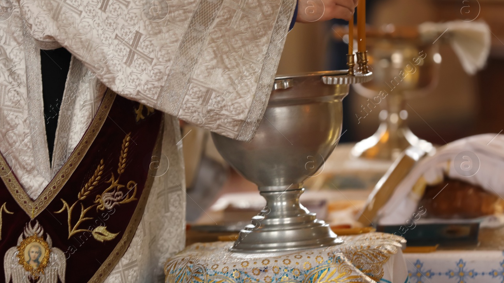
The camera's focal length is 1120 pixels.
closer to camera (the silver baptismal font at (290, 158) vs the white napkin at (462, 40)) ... the silver baptismal font
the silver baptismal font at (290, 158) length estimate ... 0.23 m
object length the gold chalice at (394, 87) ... 0.29 m
